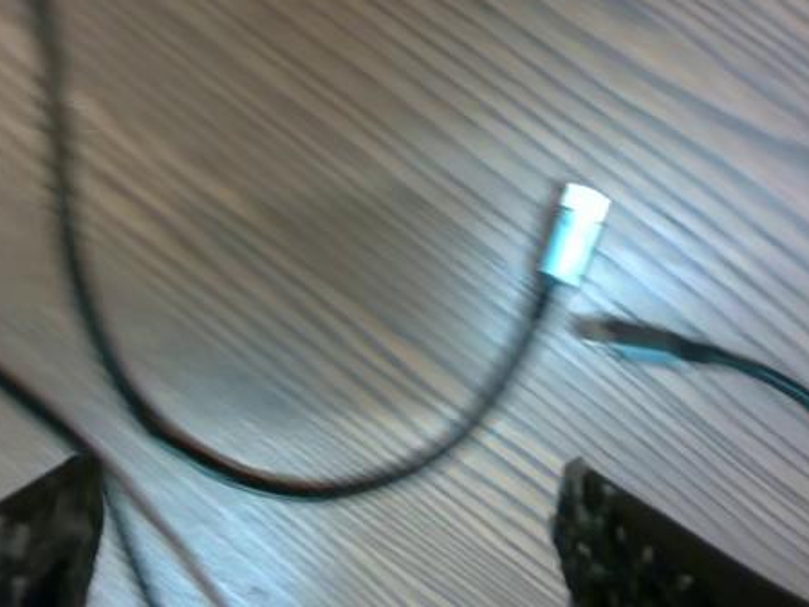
Prompt: remaining end effector advance to the grey connector at [584, 206]? (Unit: m) Leave out the unit.
Response: 0.103

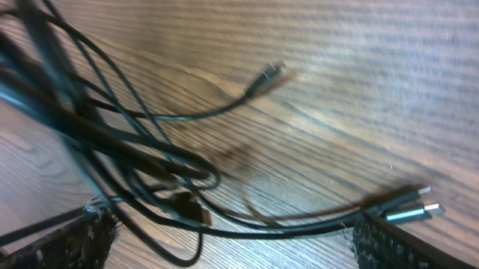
Prompt: remaining end effector advance to the grey connector at [416, 213]? (Unit: m) Leave out the unit.
Response: 0.047

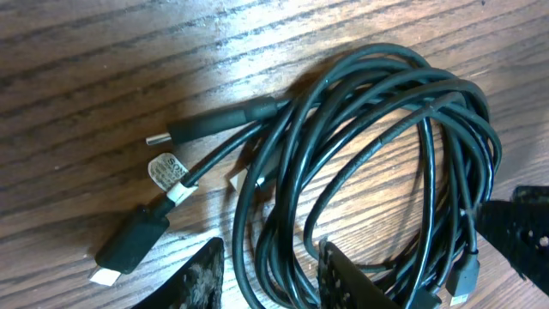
Prompt: remaining end effector advance to the white label at [166, 168]? (Unit: m) Leave out the unit.
Response: 0.009

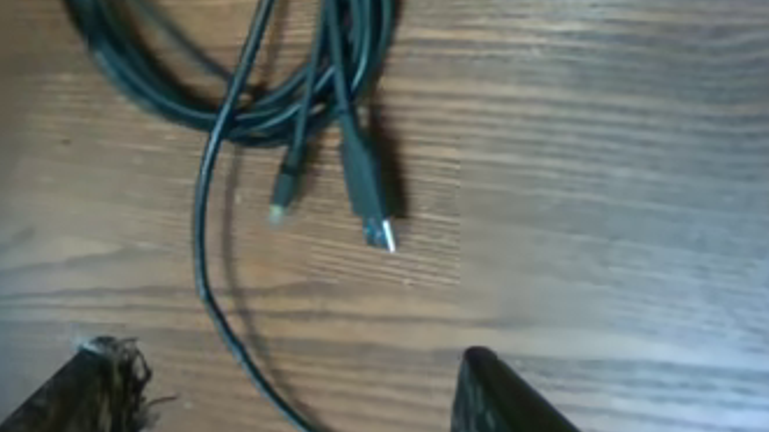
Prompt: remaining end effector advance to the plug at [370, 193]? (Unit: m) Leave out the unit.
Response: 0.129

